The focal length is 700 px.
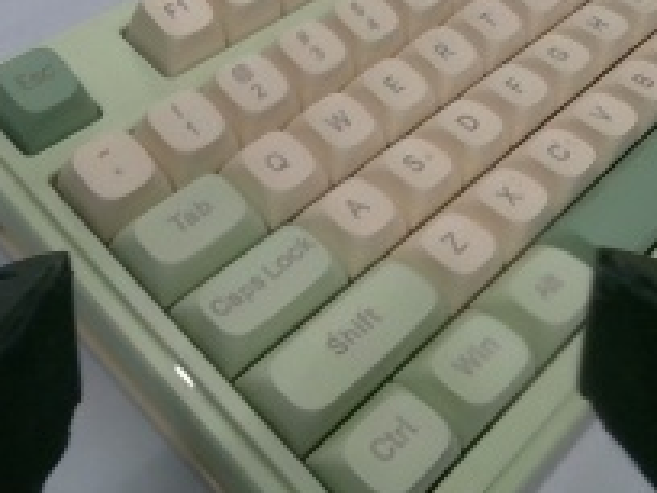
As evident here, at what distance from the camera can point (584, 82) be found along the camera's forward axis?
0.178 metres

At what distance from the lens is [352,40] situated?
16.6 cm

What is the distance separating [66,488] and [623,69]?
6.27 inches

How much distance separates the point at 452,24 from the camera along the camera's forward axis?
0.584ft

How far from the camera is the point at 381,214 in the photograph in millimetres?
144

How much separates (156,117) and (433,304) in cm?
6.7

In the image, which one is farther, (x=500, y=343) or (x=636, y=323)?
(x=500, y=343)

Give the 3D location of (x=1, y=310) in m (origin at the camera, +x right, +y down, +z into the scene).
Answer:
(-0.036, 0.007, 0.074)

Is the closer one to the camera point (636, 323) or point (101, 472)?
point (636, 323)

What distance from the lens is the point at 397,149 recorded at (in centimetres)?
15.3

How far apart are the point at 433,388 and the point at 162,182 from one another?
6.5 centimetres

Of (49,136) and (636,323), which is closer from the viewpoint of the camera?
(636,323)

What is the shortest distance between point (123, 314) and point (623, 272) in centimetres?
8.3

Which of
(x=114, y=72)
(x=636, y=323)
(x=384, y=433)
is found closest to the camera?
(x=636, y=323)

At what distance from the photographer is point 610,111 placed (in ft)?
0.552

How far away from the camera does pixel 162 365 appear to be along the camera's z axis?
0.123 meters

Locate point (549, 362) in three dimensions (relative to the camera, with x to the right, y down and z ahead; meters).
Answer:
(0.042, 0.023, 0.141)

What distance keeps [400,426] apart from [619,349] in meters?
0.045

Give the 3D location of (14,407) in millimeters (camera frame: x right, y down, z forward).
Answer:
(-34, 17, 72)

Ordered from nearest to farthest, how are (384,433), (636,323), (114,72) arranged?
(636,323)
(384,433)
(114,72)

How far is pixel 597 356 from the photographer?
96 millimetres

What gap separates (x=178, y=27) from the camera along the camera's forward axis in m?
0.154

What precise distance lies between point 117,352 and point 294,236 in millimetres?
41
